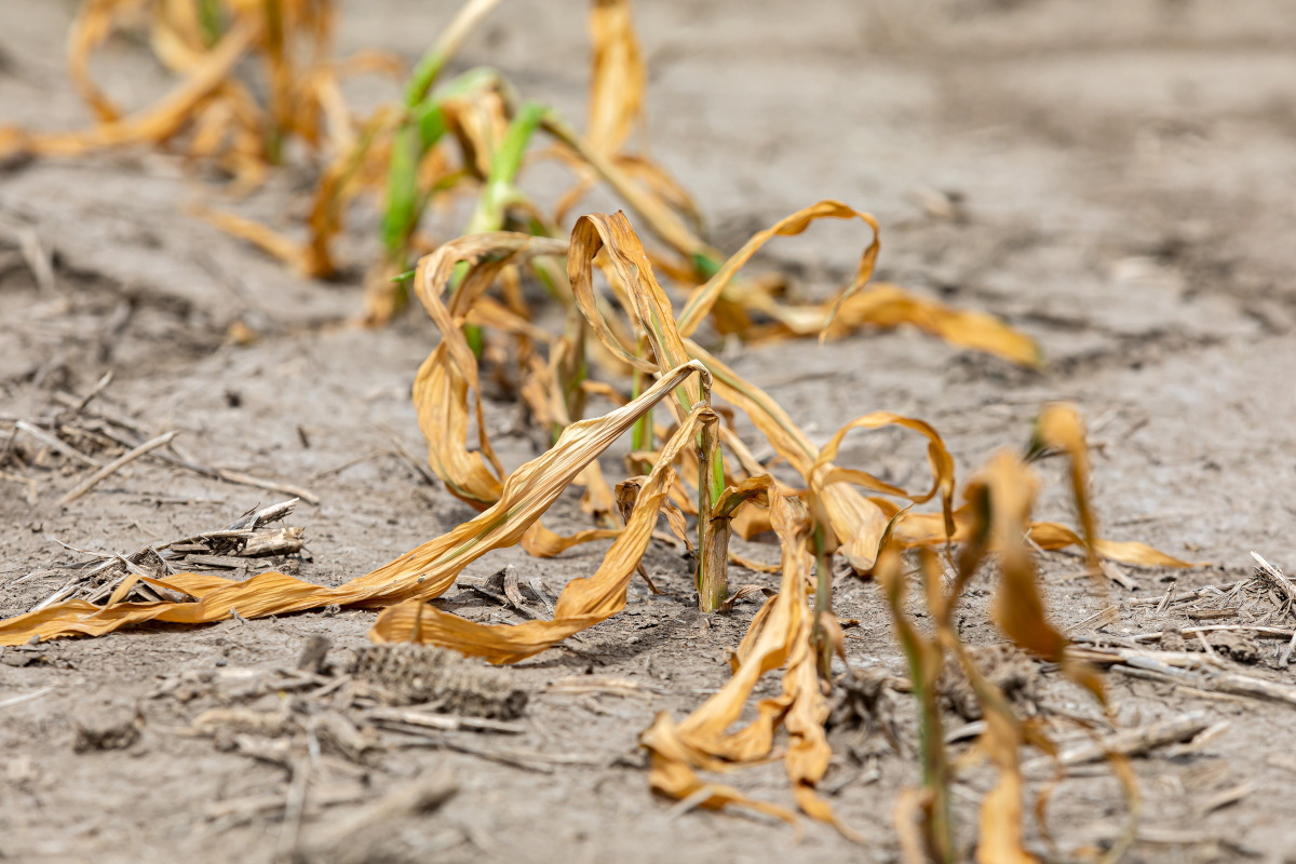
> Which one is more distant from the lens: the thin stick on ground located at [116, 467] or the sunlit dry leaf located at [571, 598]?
the thin stick on ground
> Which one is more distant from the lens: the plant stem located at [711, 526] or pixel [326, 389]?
pixel [326, 389]
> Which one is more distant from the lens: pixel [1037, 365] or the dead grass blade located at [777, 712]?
pixel [1037, 365]
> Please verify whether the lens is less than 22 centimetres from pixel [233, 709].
nope
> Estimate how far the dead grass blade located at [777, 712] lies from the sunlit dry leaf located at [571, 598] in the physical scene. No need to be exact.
approximately 9 centimetres
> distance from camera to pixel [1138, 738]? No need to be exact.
approximately 51 centimetres
